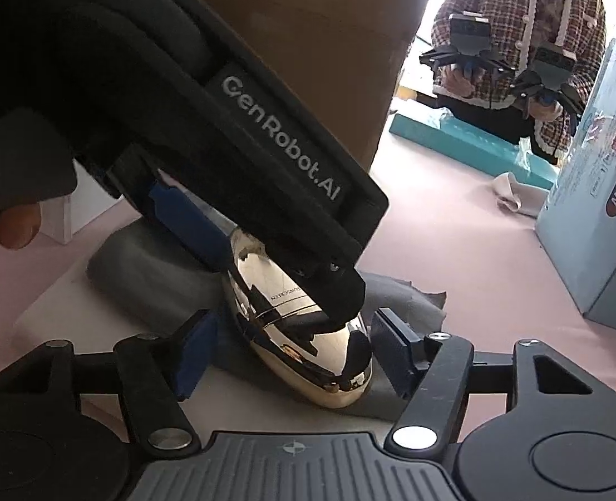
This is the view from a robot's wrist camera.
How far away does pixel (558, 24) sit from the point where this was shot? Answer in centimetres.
Measured from the camera, pixel (558, 24) is 77.5 centimetres away.
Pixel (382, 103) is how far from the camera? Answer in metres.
Pixel (382, 103) is at a depth of 0.342 metres.
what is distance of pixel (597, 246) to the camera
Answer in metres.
Pixel (597, 246) has a depth from the camera of 0.334 metres.
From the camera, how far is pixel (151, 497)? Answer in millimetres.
The range from the camera to pixel (151, 497) is 44 millimetres.
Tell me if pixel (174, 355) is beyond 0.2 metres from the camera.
No.
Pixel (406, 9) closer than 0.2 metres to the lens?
No.
